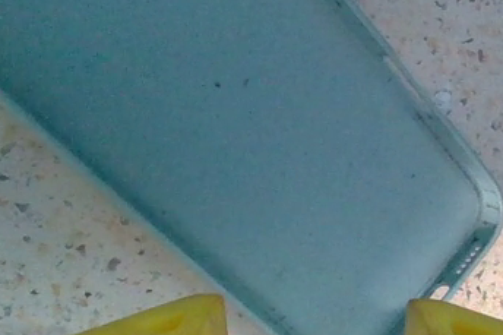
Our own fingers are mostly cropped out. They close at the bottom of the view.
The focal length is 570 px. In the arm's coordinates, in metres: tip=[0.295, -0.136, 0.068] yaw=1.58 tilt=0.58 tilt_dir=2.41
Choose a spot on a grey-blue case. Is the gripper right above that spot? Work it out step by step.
Grey-blue case: at (224, 89)
Spot straight below the gripper: (223, 241)
Error right in the image ≈ -0.001 m
Error up in the image ≈ 0.039 m
Image right, in the arm's axes = (cos(yaw), sin(yaw)) = (cos(1.58), sin(1.58)) = (-0.009, 1.000)
Image up, in the arm's axes = (-sin(yaw), cos(yaw)) = (-1.000, -0.009)
Move = error right * image right + error up * image up = -0.001 * (-0.009, 1.000) + 0.039 * (-1.000, -0.009) = (-0.039, -0.001) m
Goal = tip + move = (0.295, -0.136) + (-0.039, -0.001) = (0.256, -0.137) m
Distance to move = sqrt((-0.039)^2 + (-0.001)^2) = 0.039 m
Lined up (within 0.02 m)? 0.039 >= 0.02, so no
